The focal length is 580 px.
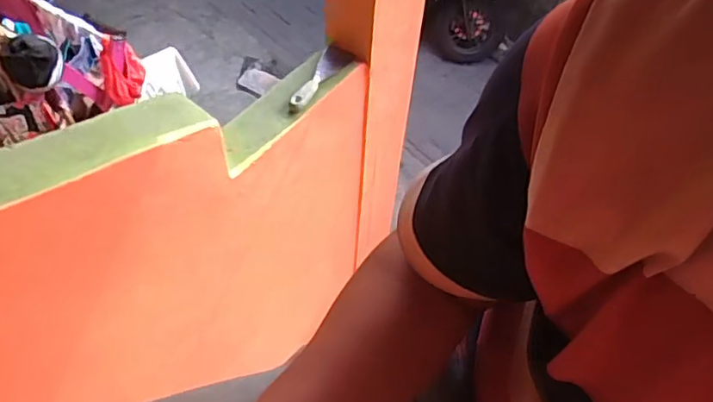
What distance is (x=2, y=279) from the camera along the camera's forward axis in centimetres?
70.4

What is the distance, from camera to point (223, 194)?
3.233 ft

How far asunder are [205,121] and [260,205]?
10.32 inches

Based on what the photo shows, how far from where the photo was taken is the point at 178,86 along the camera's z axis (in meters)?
2.04

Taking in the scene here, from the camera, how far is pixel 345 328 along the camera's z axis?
0.37 meters

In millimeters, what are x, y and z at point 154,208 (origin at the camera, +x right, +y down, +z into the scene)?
(-308, 11, 882)

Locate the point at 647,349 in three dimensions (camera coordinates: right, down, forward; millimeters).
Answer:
(110, 56, 218)

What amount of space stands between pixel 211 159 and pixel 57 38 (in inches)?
48.12

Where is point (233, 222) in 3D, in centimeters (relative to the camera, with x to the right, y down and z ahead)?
(-22.4, 3.9, 105.6)

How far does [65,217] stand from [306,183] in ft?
1.69

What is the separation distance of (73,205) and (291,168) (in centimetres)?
44.7

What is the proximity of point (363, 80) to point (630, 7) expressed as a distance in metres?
1.00

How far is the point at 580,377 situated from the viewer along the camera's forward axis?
0.26 meters

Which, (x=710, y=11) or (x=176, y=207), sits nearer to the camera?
(x=710, y=11)

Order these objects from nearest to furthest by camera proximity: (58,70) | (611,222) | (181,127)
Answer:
(611,222), (181,127), (58,70)

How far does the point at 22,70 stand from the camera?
4.852 feet

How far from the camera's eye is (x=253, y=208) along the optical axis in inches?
42.10

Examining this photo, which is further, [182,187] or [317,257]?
[317,257]

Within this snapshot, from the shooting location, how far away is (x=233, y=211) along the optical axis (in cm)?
103.3

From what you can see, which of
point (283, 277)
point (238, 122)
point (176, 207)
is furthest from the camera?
point (283, 277)

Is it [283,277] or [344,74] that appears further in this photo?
[283,277]

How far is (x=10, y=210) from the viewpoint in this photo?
2.130 feet

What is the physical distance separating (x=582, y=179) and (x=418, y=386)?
224 millimetres
